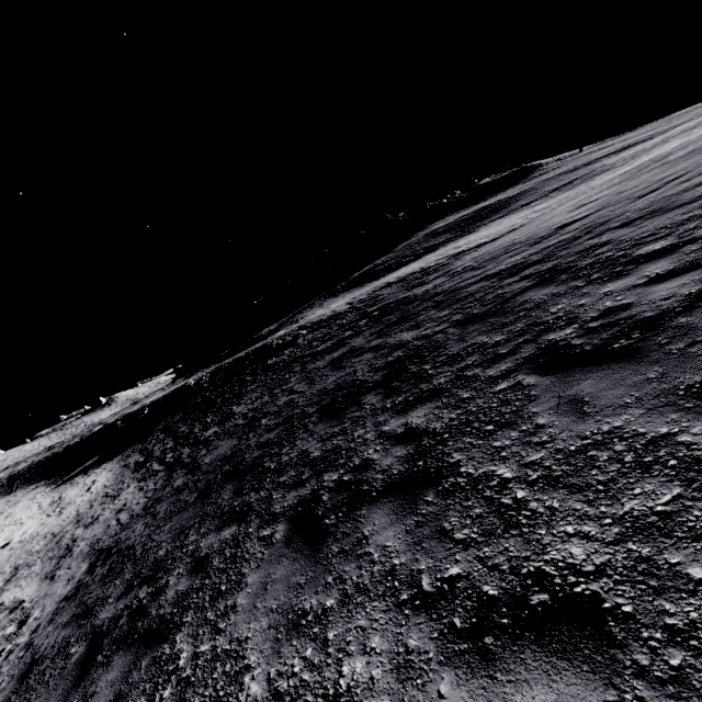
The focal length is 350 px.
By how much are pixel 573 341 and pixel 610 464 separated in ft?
7.91

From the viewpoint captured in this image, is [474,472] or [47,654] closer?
[474,472]

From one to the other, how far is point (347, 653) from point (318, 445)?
4667 millimetres

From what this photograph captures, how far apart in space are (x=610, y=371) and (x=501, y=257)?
10619mm

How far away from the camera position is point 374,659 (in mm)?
2578

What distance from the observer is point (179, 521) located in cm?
871

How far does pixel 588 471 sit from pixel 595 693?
1547 mm

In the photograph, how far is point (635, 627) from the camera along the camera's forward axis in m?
1.83

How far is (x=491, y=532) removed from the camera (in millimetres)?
2939

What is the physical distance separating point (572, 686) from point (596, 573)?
64 centimetres

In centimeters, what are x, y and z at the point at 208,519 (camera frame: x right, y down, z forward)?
(-308, 365, 761)

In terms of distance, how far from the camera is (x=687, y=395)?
2.92 meters

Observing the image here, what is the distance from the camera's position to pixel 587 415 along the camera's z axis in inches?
135

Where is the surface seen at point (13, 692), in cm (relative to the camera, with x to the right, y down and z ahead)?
(-574, 581, 597)

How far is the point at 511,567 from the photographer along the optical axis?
256cm

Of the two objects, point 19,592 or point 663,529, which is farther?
point 19,592

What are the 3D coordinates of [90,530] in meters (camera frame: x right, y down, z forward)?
(-9.73, 6.70, 13.11)

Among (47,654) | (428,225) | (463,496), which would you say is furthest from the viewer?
(428,225)

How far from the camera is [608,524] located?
2.39 meters

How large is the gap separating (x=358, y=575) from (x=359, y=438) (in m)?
3.03

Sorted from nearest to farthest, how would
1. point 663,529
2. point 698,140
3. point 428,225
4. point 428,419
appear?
point 663,529, point 428,419, point 698,140, point 428,225

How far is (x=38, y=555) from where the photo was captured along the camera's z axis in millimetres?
13266

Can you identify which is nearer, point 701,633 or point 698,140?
point 701,633
